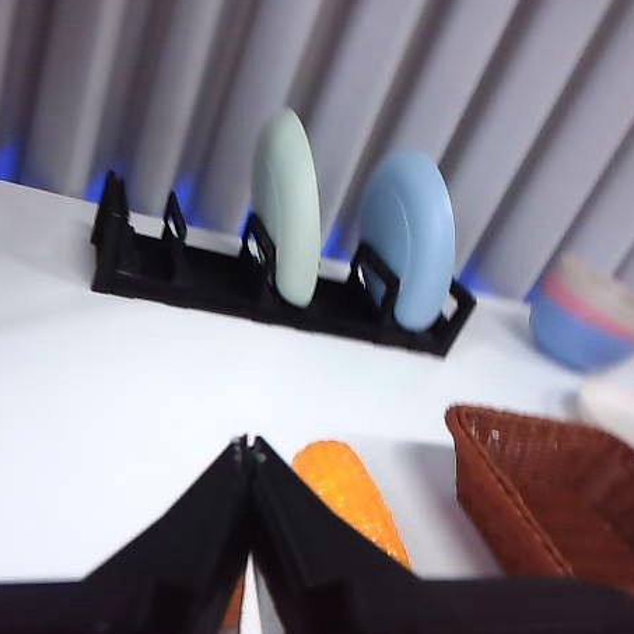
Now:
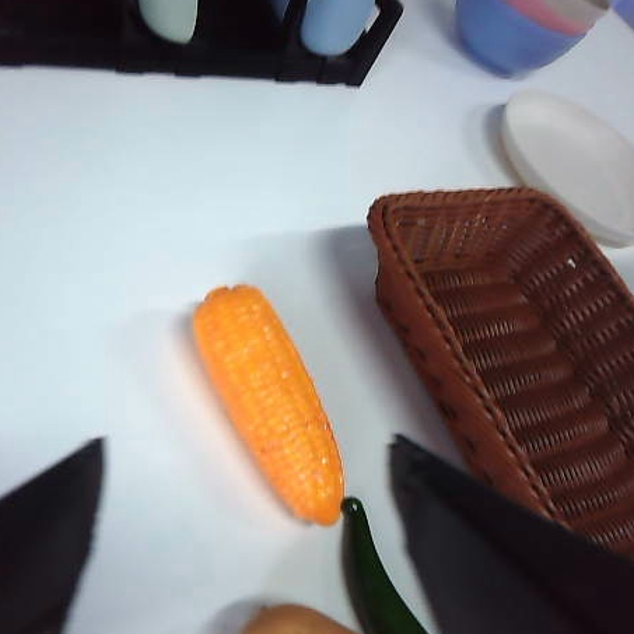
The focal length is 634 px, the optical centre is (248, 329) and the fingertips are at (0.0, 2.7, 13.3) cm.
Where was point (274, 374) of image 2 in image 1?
[357, 499]
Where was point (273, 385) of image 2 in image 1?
[354, 506]
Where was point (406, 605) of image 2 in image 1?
out of view
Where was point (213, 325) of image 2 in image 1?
[308, 462]
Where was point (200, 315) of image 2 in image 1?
[299, 456]
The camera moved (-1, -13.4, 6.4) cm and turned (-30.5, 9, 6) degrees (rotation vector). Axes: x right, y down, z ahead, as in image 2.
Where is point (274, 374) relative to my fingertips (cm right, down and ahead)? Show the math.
Same point in image 1: (357, 499)
Lens distortion: small
With the camera's turn undone = (357, 499) rotated by (30.5, -9, -6) degrees = (253, 146)
Parallax in y = 146 - 374 = -228 px
Pixels from centre = 146 - 329 = -183 px
Depth = (focal length × move down - pixels from centre × move ahead) / parallax = (634 × (-13.4) - (-183) × 6.4) / (-228) = (-8495.6 - (-1171.2)) / (-228) = -7324.4 / (-228) = 32.1 cm
Right of the camera = (x - centre x) × depth / focal length = (274 - 248) × 32.1 / 634 = 1.3 cm
Down from the camera = (y - centre y) × depth / focal length = (374 - 329) × 32.1 / 634 = 2.3 cm
Offset = (right, down, depth) - fingertips = (1.3, 2.3, 32.1) - (0.0, 2.7, 13.3) = (1.3, -0.4, 18.8) cm
Between the fingers? no
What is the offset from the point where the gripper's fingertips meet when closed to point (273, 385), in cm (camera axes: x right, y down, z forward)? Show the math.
Same point in image 1: (354, 506)
Lens distortion: small
With the camera's turn undone = (354, 506) rotated by (30.5, -9, -6) degrees = (251, 153)
Parallax in y = 153 - 385 = -232 px
Pixels from centre = 153 - 329 = -176 px
Depth = (focal length × move down - pixels from centre × move ahead) / parallax = (634 × (-13.4) - (-176) × 6.4) / (-232) = (-8495.6 - (-1126.4)) / (-232) = -7369.2 / (-232) = 31.8 cm
Right of the camera = (x - centre x) × depth / focal length = (273 - 248) × 31.8 / 634 = 1.3 cm
Down from the camera = (y - centre y) × depth / focal length = (385 - 329) × 31.8 / 634 = 2.8 cm
Offset = (right, down, depth) - fingertips = (1.3, 2.8, 31.8) - (0.0, 2.7, 13.3) = (1.3, 0.1, 18.5) cm
Between the fingers? no
